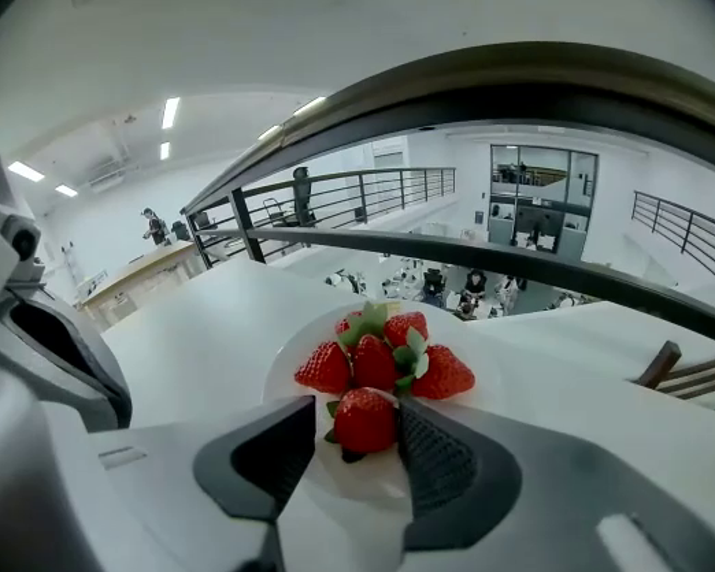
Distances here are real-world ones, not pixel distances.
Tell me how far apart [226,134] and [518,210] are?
29.108 ft

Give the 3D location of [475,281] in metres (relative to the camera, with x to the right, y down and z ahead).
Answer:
(2.879, -0.142, 4.646)

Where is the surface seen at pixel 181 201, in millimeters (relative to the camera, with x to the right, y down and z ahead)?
(-5358, -2651, 5030)

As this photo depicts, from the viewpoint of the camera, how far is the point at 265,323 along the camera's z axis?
0.22m

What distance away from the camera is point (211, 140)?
435.9cm

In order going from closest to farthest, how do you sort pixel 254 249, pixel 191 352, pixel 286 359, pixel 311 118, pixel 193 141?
pixel 286 359
pixel 191 352
pixel 311 118
pixel 254 249
pixel 193 141

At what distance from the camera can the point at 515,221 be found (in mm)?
5690

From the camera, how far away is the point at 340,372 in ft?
0.40

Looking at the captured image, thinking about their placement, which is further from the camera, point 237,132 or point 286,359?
point 237,132

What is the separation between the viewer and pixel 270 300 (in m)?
0.27

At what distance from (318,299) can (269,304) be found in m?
0.07

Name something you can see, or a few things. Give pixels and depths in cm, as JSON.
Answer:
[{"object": "plate", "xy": [286, 355], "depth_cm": 15.9}]

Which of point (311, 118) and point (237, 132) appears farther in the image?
point (237, 132)

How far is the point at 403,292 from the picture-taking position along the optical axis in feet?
16.55

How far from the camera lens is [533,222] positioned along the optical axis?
5.33m

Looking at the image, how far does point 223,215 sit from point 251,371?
24.748 feet

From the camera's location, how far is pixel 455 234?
6590mm

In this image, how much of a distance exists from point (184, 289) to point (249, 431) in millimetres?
460
